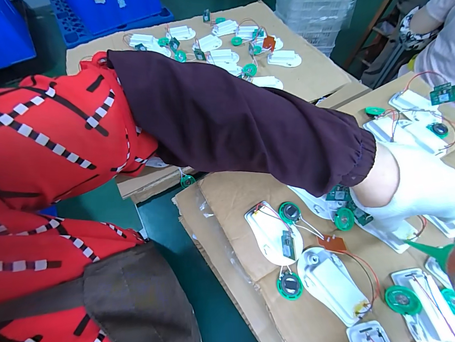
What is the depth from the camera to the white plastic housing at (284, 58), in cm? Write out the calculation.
Opposite edges: (267, 57), (301, 59)
Actual size across the line of sight ≈ 8.3 cm
Apparent size = sqrt((301 - 267)^2 + (59 - 57)^2) = 34 px
Focal length ≈ 210 px
Distance = focal length * actual size / apparent size = 210 * 8.3 / 34 = 51.3 cm
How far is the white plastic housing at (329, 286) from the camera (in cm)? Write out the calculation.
Opposite edges: (302, 253), (364, 314)
Actual size across the line of sight ≈ 9.7 cm
Apparent size = sqrt((364 - 302)^2 + (314 - 253)^2) = 87 px
Distance = focal length * actual size / apparent size = 210 * 9.7 / 87 = 23.4 cm
